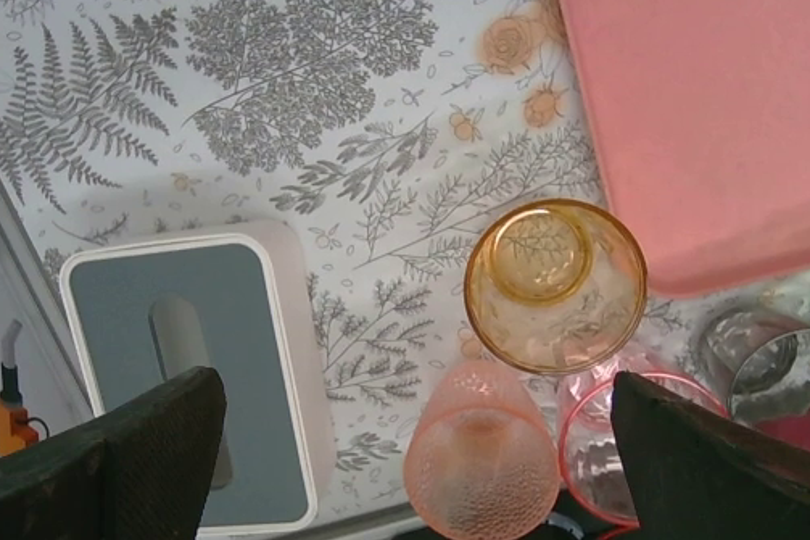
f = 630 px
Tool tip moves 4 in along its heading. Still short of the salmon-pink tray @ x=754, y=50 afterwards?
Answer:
yes
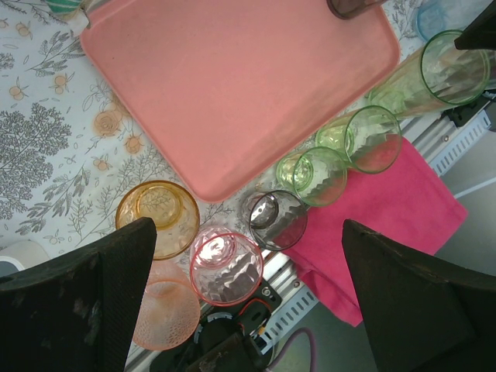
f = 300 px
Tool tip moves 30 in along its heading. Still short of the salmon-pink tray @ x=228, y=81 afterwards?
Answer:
no
